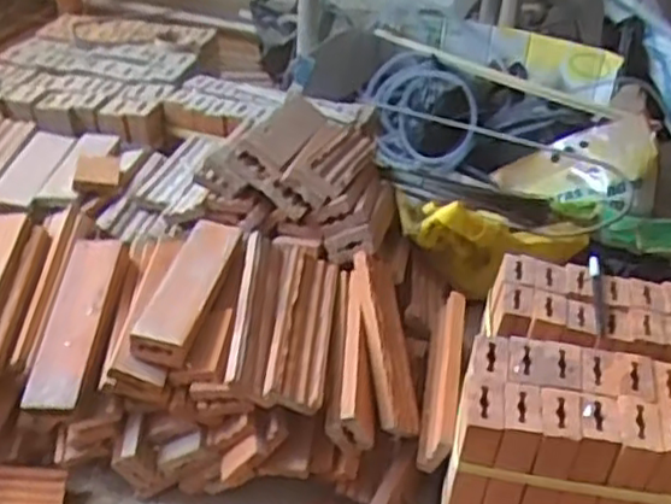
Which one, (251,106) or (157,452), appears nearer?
(157,452)

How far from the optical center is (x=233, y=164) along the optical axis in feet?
3.488

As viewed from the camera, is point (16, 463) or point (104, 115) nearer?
point (16, 463)

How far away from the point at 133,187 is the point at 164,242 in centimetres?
16.9

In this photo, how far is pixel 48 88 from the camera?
4.545 ft

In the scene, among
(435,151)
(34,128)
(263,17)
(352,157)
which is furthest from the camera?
(263,17)

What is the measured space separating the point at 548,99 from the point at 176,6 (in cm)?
119.3

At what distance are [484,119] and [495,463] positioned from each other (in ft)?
2.484

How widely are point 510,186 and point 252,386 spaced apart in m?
0.759

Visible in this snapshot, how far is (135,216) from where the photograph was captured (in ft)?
3.725

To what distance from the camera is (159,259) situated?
1030 mm

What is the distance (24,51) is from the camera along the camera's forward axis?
1.476 meters

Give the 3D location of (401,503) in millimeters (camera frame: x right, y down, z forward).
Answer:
(76, 288, 926)

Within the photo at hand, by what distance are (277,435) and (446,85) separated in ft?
2.665

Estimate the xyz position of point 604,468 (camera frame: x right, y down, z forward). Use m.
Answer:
(0.264, 0.213, 0.787)

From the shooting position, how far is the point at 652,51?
1655 millimetres

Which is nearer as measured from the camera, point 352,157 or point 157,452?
point 157,452

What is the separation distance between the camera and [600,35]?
183.6 cm

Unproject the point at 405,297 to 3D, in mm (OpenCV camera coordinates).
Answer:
(93, 60, 1075)

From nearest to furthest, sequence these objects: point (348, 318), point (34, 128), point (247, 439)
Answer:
point (247, 439), point (348, 318), point (34, 128)

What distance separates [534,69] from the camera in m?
1.551

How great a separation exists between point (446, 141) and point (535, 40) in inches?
10.48

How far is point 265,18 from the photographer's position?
1799 millimetres
